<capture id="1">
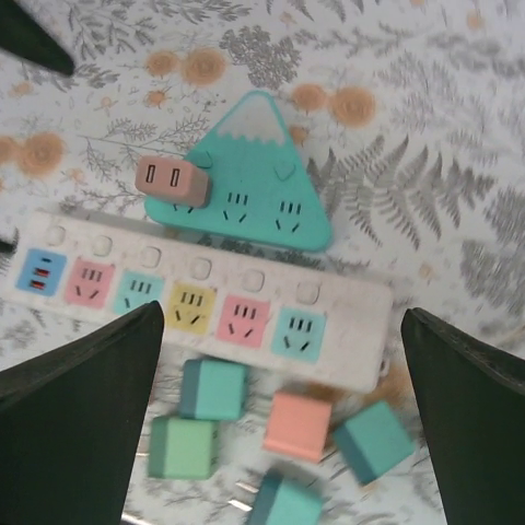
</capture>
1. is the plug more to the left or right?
left
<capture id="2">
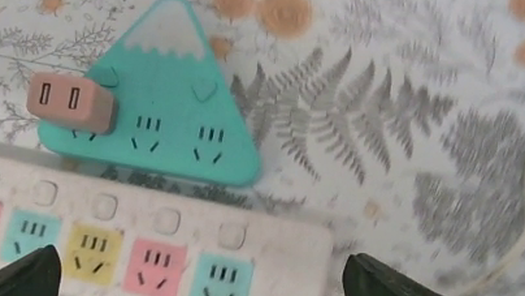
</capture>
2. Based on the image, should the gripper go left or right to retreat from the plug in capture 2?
right
